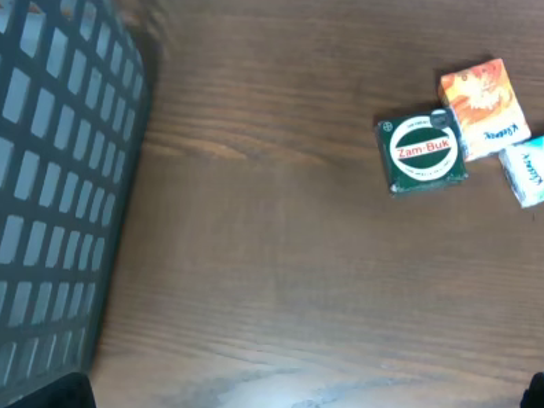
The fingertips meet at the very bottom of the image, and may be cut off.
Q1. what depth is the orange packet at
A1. around 37.1cm

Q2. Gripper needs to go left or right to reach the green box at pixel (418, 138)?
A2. right

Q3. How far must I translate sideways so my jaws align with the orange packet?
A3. 14.3cm to the right

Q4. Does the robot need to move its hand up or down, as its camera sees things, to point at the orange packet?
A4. up

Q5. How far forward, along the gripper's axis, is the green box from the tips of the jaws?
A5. around 30.2cm

